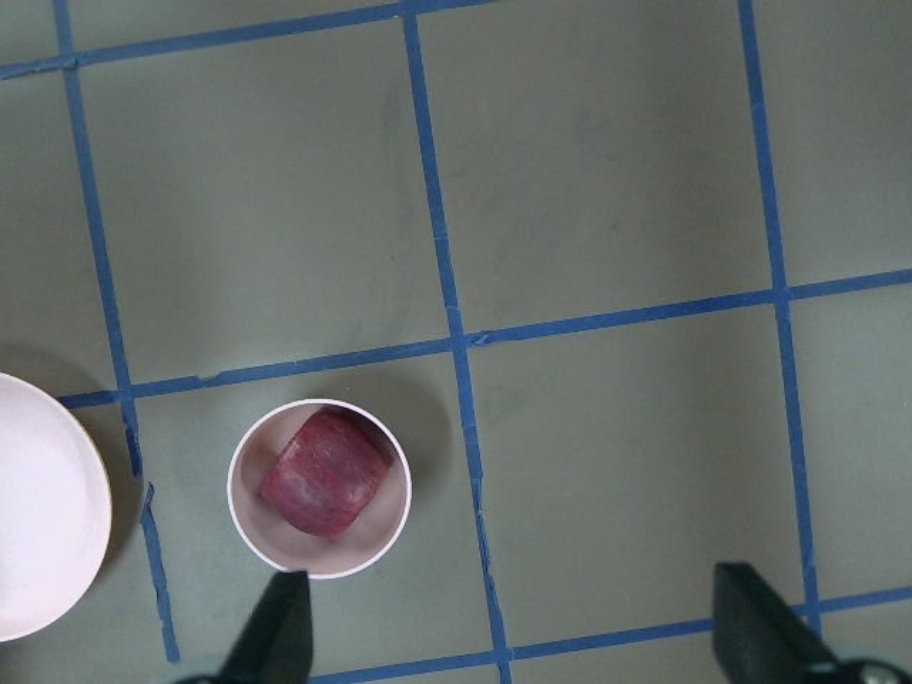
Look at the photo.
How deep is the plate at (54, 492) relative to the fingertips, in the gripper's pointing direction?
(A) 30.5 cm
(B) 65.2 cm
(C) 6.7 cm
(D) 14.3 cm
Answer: A
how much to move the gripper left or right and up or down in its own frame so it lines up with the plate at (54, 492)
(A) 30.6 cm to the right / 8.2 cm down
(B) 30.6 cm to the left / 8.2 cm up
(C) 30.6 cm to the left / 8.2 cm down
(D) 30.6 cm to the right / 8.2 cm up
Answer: C
